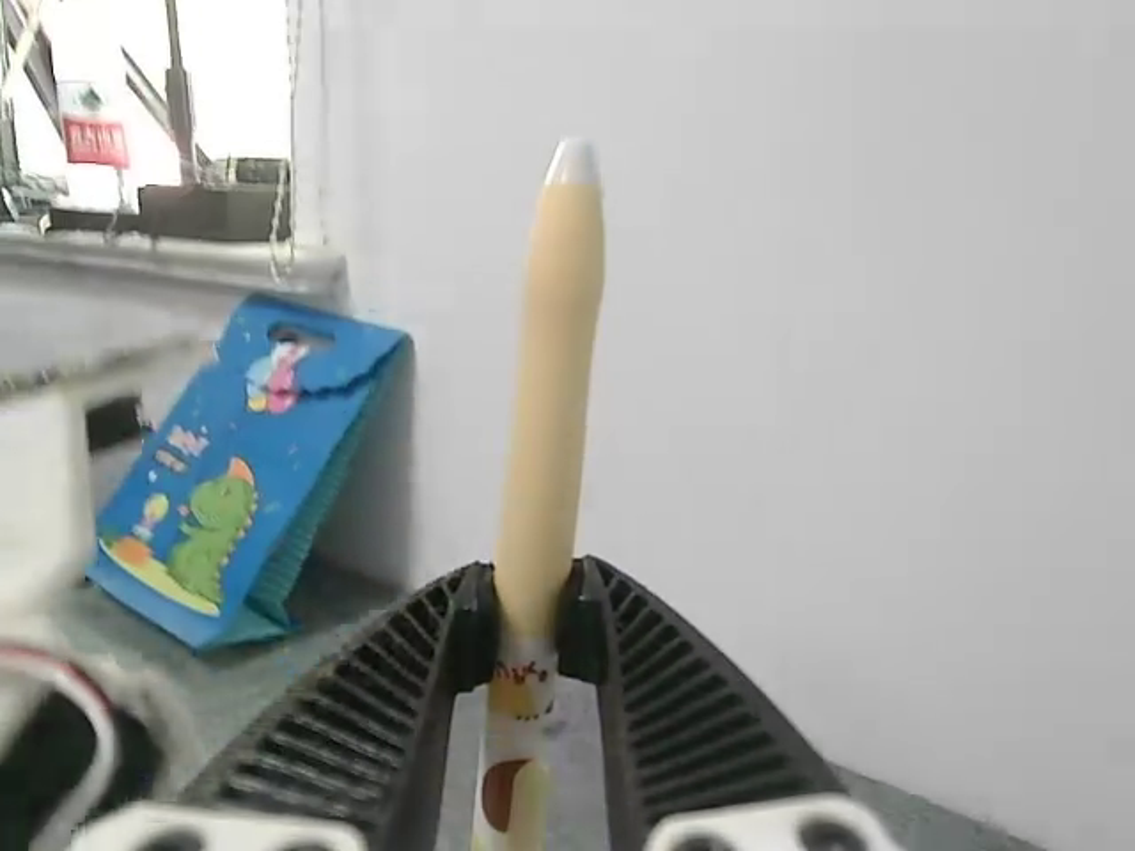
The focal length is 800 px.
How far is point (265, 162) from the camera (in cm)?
71.9
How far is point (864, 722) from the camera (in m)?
0.475
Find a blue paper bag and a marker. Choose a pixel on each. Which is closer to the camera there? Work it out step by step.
Blue paper bag: at (215, 515), depth ≈ 59.1 cm
Marker: at (564, 252), depth ≈ 10.9 cm
Comparison: 10.9 < 59.1
Answer: marker
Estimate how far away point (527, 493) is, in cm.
11.7
